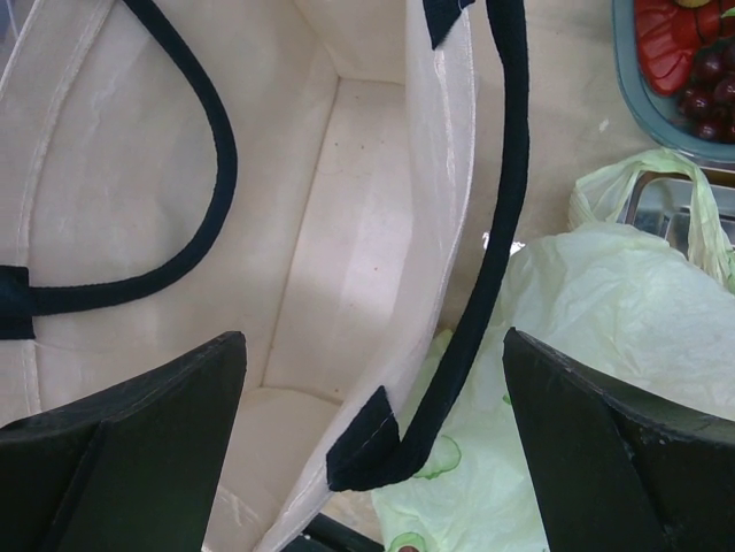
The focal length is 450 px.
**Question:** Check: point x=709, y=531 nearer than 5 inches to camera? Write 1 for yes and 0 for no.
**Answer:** 1

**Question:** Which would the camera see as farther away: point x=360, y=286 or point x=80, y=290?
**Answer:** point x=360, y=286

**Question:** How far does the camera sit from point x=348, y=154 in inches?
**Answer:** ~16.8 inches

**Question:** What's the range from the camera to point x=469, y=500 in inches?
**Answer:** ~13.3 inches

